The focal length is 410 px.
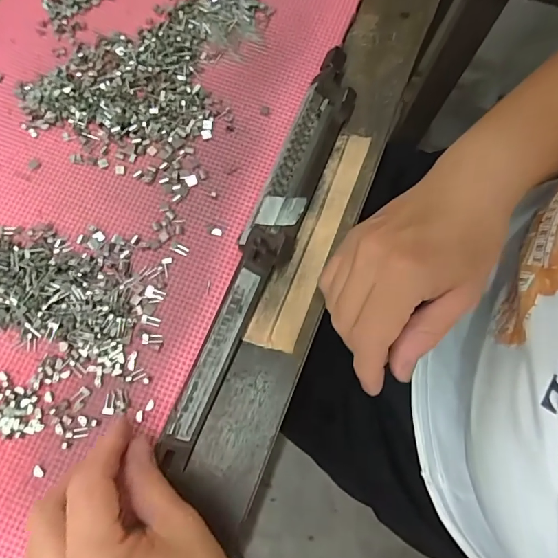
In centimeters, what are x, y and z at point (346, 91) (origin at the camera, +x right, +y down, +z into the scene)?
(5.0, -13.9, 30.6)

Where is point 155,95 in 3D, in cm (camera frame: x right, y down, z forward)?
(-9.3, -13.8, 31.0)

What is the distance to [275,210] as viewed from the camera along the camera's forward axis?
281 mm

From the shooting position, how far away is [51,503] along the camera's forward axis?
19.6 cm

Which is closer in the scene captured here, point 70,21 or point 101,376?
point 101,376

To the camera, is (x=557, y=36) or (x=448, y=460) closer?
(x=448, y=460)

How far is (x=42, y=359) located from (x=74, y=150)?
151mm

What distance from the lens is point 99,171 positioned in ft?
0.98

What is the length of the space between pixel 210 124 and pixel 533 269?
0.781ft

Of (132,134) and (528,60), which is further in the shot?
(528,60)

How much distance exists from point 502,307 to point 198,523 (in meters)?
0.22

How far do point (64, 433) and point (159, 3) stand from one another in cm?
33.0

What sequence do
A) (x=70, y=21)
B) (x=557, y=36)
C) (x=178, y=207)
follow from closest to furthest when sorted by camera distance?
(x=178, y=207), (x=70, y=21), (x=557, y=36)

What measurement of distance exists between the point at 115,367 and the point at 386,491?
30.3 cm

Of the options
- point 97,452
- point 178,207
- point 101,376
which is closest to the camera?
point 97,452

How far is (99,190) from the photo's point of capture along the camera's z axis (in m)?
0.30

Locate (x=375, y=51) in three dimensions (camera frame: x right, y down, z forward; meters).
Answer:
(0.081, -0.190, 0.344)

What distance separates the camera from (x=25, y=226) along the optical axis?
28.5 cm

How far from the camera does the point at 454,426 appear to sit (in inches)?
12.22

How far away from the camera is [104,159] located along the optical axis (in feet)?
0.98

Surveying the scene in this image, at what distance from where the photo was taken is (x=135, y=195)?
293 mm

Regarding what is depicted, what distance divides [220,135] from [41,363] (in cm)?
19.7

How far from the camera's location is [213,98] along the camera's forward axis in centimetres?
31.0
